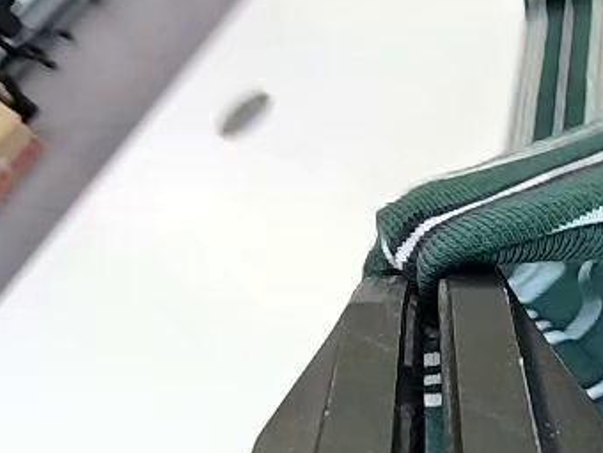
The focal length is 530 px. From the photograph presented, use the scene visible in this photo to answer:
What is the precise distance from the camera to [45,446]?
0.353m

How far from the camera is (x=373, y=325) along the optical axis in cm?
7.4

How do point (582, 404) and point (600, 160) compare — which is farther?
point (600, 160)

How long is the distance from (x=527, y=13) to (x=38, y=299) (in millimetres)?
421

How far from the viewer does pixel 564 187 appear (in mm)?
83

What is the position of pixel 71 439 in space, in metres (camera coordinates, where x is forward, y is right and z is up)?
(0.345, -0.134, -0.128)

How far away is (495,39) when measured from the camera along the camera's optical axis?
0.345 m

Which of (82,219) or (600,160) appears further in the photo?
(82,219)

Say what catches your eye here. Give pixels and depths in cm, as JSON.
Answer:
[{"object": "pinched fabric", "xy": [575, 194], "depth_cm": 8.1}]

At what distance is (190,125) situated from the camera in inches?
20.07

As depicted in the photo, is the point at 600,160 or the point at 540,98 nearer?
the point at 600,160

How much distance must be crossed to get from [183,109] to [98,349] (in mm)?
242

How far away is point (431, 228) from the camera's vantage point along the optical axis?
8.4 centimetres

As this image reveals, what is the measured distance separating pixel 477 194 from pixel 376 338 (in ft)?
0.105

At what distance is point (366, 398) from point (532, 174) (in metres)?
0.050

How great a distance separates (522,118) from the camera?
29.1 centimetres

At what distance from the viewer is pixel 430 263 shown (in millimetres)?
83

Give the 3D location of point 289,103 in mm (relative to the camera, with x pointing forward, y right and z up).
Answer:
(449, -8, 99)
